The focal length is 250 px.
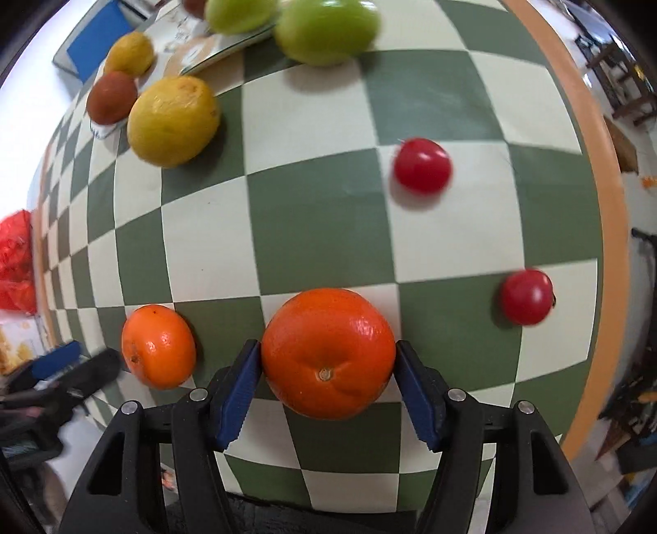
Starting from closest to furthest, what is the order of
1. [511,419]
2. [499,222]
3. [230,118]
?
[511,419]
[499,222]
[230,118]

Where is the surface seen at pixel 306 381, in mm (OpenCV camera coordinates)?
(-7, 39, 89)

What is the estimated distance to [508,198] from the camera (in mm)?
110

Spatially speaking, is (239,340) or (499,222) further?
(239,340)

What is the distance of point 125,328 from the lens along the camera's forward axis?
0.425 ft

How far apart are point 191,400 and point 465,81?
0.211 m

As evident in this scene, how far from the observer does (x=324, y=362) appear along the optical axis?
0.290ft

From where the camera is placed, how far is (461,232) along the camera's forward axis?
11.9 cm

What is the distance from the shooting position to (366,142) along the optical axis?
12.4cm

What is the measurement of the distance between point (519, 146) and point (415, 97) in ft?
0.228

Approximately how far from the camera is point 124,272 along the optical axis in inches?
7.04

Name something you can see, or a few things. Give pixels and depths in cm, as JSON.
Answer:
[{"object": "large orange", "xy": [328, 353], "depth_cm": 8.9}, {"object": "big yellow fruit", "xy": [172, 121], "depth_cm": 10.1}]

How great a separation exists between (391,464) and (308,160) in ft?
0.703

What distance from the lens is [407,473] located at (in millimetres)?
145

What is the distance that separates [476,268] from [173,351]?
0.609 feet

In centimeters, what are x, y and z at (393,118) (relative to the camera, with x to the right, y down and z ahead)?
(3.8, -9.0, 11.8)

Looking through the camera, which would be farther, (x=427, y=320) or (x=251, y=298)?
(x=251, y=298)

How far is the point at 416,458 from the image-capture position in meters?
0.142
